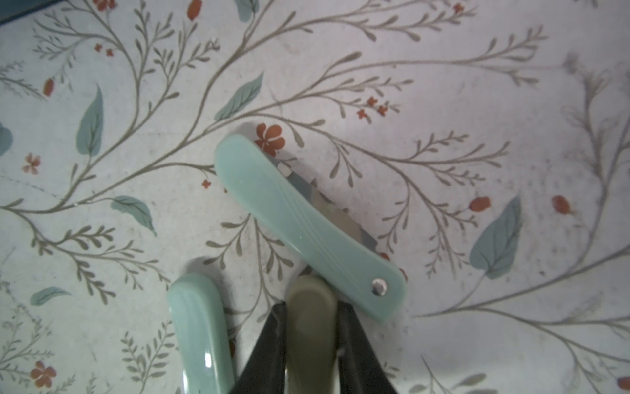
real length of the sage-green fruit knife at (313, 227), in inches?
4.0
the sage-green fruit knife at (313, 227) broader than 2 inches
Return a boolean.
False
